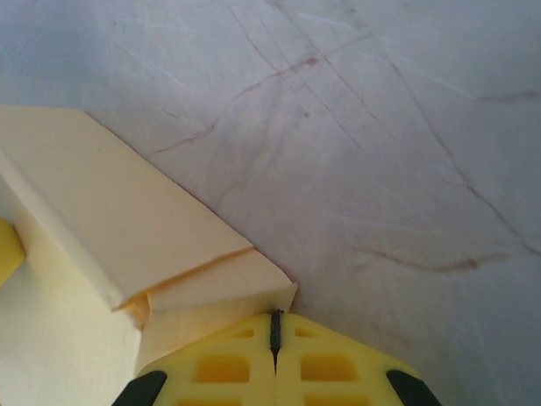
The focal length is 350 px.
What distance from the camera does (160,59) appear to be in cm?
10.9

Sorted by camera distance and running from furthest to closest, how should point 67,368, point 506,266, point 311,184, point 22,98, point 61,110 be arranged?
point 22,98
point 61,110
point 67,368
point 311,184
point 506,266

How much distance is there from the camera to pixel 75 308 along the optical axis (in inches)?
3.36

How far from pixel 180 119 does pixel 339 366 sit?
0.083 m

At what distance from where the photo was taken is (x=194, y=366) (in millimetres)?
65

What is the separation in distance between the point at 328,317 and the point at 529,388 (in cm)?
4.3

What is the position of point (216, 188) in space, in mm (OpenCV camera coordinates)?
(-17, -5, 105)

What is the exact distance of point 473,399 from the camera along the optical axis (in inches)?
2.82

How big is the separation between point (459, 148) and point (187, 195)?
0.256 ft

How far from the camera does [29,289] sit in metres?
0.106

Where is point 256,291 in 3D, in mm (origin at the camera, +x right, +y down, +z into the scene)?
(-3, 22, 85)

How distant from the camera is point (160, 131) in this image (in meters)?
0.116

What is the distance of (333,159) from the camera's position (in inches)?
3.14

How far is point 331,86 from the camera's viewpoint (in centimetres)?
7.6

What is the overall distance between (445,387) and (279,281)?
1.74 inches

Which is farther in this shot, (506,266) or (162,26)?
(162,26)

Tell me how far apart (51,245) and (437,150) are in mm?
89

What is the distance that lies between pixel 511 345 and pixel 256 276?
56mm

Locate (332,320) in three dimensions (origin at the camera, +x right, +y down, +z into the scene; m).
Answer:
(0.016, 0.031, 0.090)

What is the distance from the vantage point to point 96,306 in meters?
0.077

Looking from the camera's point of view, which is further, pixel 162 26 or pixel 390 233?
pixel 162 26

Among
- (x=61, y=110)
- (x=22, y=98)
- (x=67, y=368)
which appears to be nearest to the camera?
(x=67, y=368)

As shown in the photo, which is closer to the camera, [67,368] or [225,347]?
[225,347]
